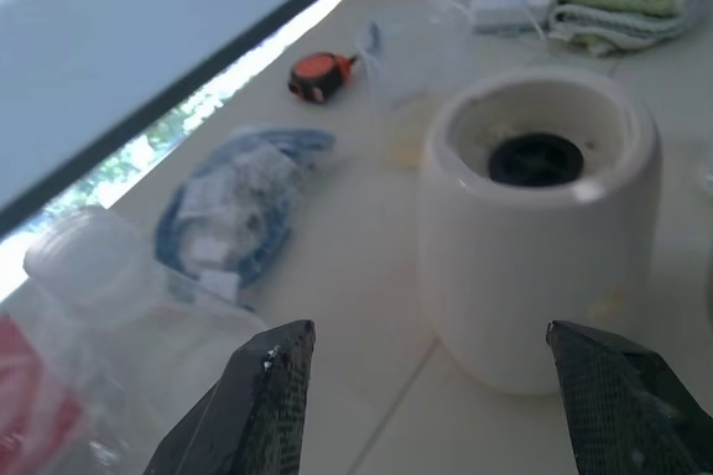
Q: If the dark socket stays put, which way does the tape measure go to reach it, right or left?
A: right
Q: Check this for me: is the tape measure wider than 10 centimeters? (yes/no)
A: no
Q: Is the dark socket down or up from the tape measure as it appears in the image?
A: down
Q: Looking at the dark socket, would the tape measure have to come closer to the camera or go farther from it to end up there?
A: closer
